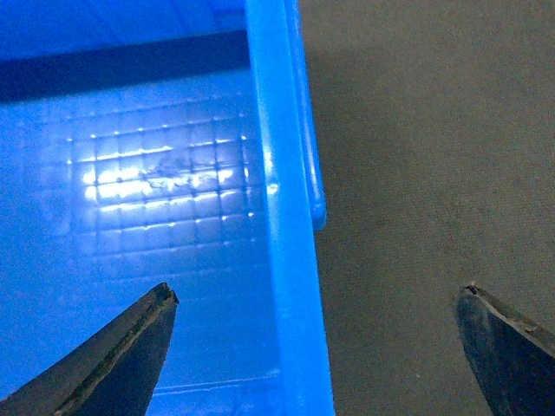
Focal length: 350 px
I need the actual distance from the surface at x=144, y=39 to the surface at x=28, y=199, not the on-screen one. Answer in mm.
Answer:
171
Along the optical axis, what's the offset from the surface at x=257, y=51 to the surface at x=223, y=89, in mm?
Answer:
181
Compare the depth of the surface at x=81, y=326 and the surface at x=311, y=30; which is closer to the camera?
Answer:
surface at x=81, y=326
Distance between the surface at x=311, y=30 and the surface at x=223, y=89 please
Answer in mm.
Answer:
105
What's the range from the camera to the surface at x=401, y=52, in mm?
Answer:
317
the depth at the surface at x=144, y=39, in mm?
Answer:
297
